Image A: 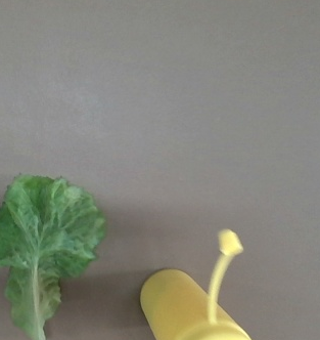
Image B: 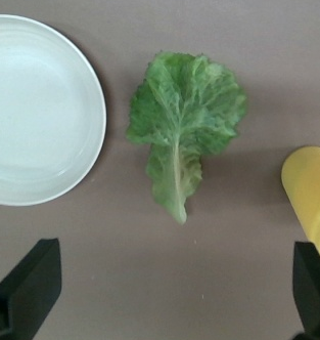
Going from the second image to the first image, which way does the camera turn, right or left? right
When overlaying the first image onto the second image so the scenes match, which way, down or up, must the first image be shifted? up
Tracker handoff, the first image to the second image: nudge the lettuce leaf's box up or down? up
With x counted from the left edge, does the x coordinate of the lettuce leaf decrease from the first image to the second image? no
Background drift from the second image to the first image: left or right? left
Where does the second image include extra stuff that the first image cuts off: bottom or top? bottom
